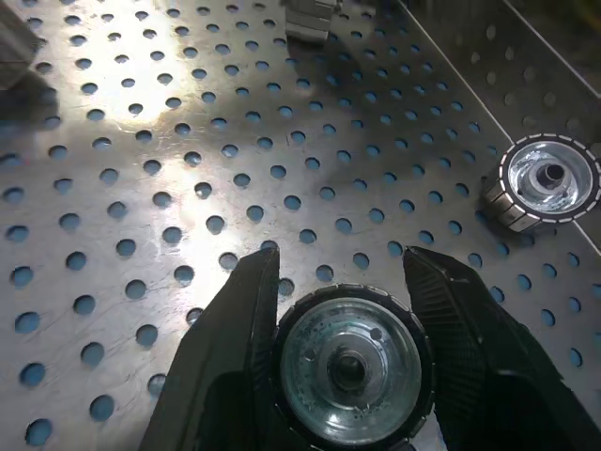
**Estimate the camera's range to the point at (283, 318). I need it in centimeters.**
Roughly 8.9 cm.

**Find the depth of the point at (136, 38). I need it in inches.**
Roughly 7.3 in.

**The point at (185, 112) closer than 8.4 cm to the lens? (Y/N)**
N.

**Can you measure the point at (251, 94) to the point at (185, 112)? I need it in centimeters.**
Roughly 3.4 cm.

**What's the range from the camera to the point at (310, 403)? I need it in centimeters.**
Roughly 8.2 cm.

